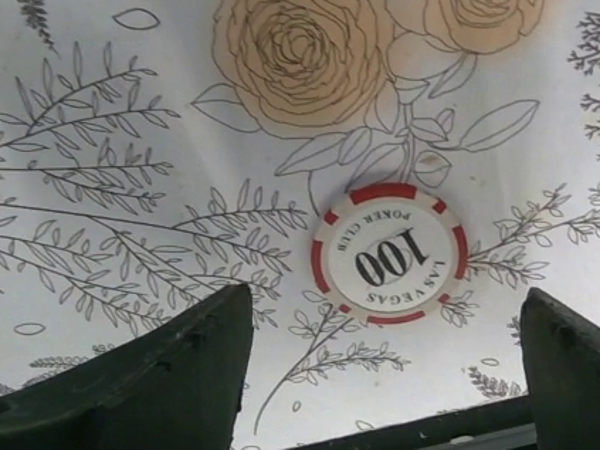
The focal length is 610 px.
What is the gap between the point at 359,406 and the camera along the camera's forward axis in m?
0.181

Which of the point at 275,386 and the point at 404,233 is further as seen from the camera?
the point at 275,386

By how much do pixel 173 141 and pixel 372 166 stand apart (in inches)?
1.85

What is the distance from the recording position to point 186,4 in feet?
0.442

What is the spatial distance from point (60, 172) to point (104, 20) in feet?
0.127

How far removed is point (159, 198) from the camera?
15.6cm

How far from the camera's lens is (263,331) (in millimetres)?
171

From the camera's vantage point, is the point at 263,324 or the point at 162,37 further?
the point at 263,324

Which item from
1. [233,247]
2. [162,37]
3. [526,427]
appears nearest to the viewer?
[162,37]

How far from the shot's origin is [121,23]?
0.138 metres

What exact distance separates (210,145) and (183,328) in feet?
0.166

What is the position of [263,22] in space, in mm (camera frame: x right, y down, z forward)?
(-8, -44, 135)

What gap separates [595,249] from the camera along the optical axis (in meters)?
0.152

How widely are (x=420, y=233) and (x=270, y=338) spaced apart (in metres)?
0.052

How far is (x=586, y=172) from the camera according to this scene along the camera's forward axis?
0.143 metres

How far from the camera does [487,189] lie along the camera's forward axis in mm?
147

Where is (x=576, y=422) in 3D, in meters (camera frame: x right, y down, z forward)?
(0.046, 0.033, 0.097)

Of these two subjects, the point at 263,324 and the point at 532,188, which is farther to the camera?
the point at 263,324

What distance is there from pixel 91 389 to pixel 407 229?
0.291 feet

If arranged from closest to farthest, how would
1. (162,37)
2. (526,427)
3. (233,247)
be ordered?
(162,37), (233,247), (526,427)

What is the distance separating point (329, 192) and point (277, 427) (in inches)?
3.10

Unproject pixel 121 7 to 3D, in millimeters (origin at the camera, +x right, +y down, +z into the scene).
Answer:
(-38, -46, 136)

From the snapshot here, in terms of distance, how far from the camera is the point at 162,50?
13.9 centimetres
